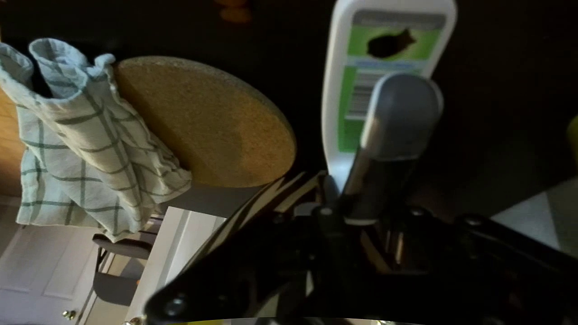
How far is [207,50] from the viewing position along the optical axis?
0.727 ft

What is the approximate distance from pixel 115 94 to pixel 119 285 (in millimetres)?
2658

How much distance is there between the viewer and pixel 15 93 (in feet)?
0.73

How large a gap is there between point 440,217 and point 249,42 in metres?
0.29

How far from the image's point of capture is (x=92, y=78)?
0.23m

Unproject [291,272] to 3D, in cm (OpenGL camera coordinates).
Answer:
(0.0, -4.0, -12.3)

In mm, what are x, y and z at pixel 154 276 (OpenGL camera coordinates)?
(-491, -402, -1190)

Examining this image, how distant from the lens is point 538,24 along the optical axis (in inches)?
6.78

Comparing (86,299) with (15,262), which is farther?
(15,262)

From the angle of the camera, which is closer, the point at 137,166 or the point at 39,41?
the point at 39,41

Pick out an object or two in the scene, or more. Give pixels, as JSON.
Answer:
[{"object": "green label", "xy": [390, 64]}]

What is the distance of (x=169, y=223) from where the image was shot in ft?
4.26

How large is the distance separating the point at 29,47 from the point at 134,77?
0.221ft

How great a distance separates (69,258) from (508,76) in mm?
3467

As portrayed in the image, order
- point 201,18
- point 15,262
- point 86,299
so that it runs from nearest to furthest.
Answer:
point 201,18 < point 86,299 < point 15,262

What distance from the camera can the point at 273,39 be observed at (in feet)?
0.67

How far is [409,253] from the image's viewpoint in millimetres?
128

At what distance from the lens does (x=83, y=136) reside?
0.25 meters
